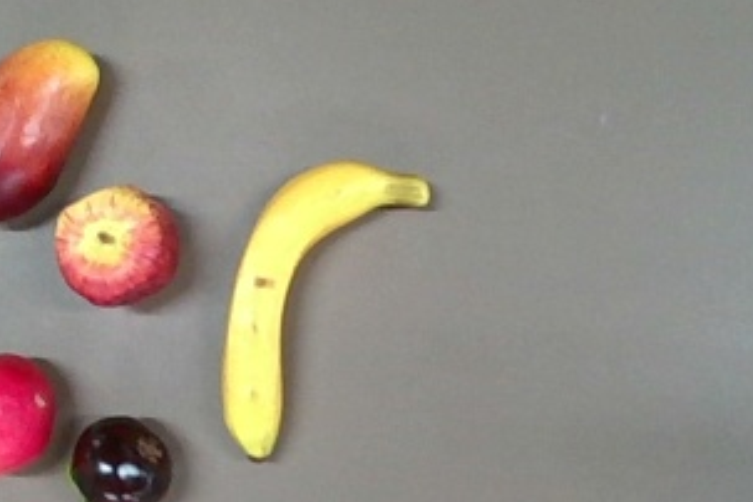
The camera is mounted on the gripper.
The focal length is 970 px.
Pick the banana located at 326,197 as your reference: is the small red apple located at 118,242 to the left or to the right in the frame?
left

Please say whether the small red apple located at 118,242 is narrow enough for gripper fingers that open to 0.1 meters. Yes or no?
yes

